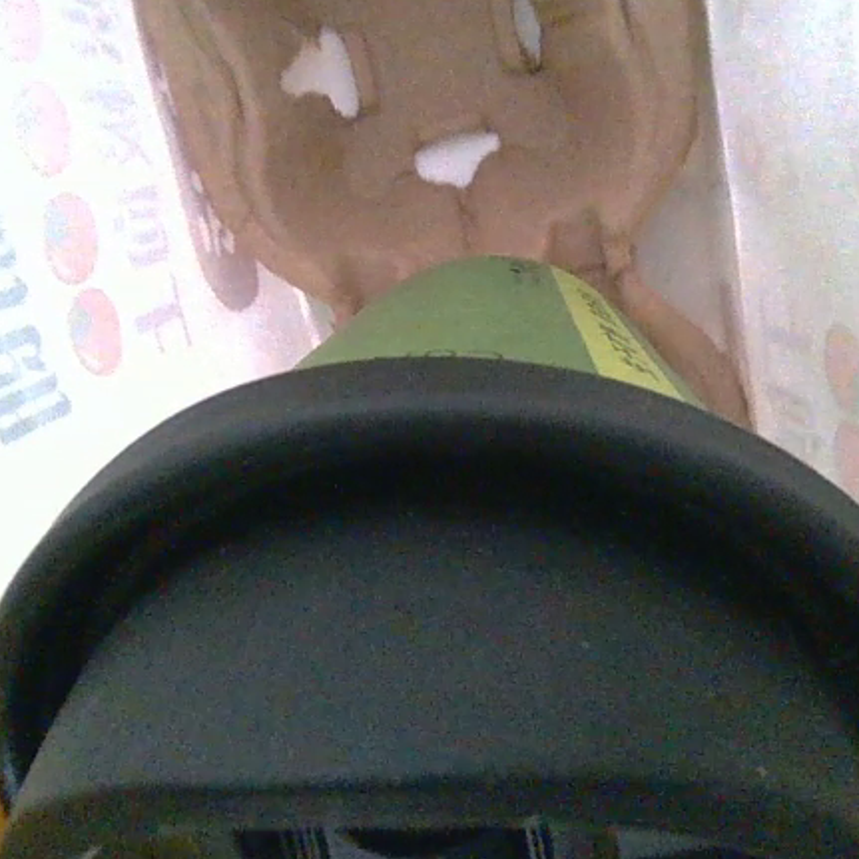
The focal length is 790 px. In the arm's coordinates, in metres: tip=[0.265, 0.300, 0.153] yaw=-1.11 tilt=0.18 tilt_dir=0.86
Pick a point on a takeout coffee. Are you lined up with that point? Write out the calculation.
Takeout coffee: pixel (459, 331)
Going straight down, the gripper lands at: (455, 727)
Offset right in the picture ≈ 0.000 m
Offset up in the picture ≈ 0.043 m
Picture right, in the arm's axes = (cos(yaw), sin(yaw)) = (cos(-1.11), sin(-1.11)) = (0.445, -0.896)
Picture up, in the arm's axes = (-sin(yaw), cos(yaw)) = (0.896, 0.445)
Move = offset right * picture right + offset up * picture up = 0.000 * (0.445, -0.896) + 0.043 * (0.896, 0.445) = (0.039, 0.019) m
Target = tip + move = (0.265, 0.300) + (0.039, 0.019) = (0.304, 0.319) m
Distance to move = sqrt(0.039^2 + 0.019^2) = 0.043 m
Lined up (within 0.02 m)? 0.043 >= 0.02, so no
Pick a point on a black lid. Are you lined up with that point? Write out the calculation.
Black lid: pixel (479, 610)
Going straight down, the gripper lands at: (455, 727)
Offset right in the picture ≈ 0.004 m
Offset up in the picture ≈ 0.036 m
Picture right, in the arm's axes = (cos(yaw), sin(yaw)) = (cos(-1.11), sin(-1.11)) = (0.445, -0.896)
Picture up, in the arm's axes = (-sin(yaw), cos(yaw)) = (0.896, 0.445)
Move = offset right * picture right + offset up * picture up = 0.004 * (0.445, -0.896) + 0.036 * (0.896, 0.445) = (0.034, 0.012) m
Target = tip + move = (0.265, 0.300) + (0.034, 0.012) = (0.299, 0.312) m
Distance to move = sqrt(0.034^2 + 0.012^2) = 0.036 m
Lined up (within 0.02 m)? 0.036 >= 0.02, so no
